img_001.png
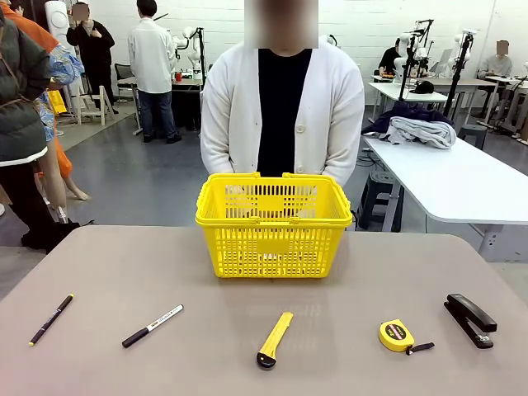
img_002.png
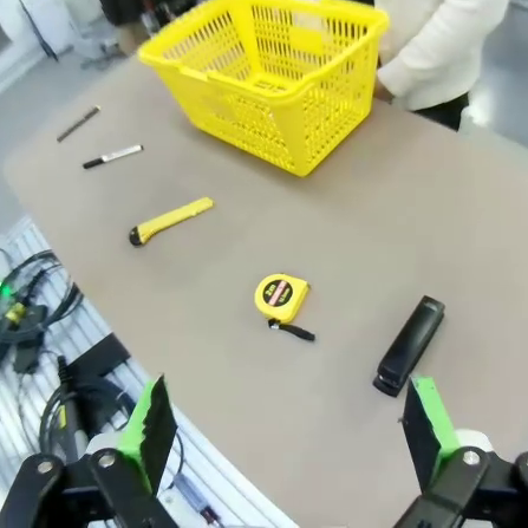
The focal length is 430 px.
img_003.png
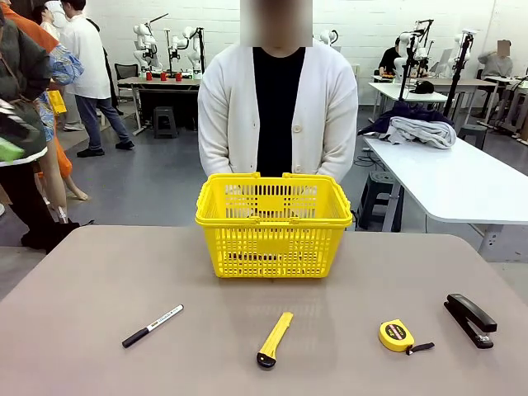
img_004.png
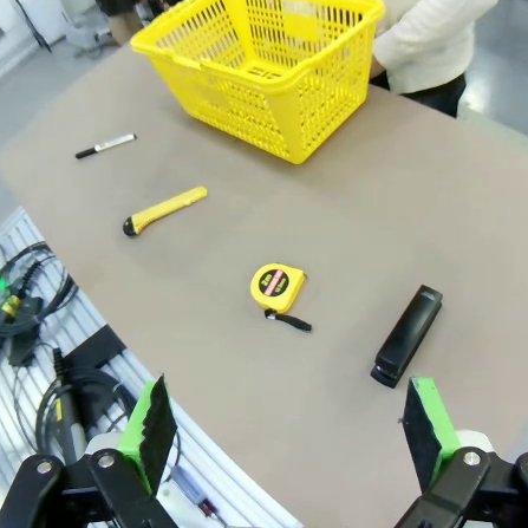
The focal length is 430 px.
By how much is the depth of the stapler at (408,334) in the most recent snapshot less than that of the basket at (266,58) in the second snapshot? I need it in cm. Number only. 34.8
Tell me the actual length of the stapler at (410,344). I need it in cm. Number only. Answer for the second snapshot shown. 12.1
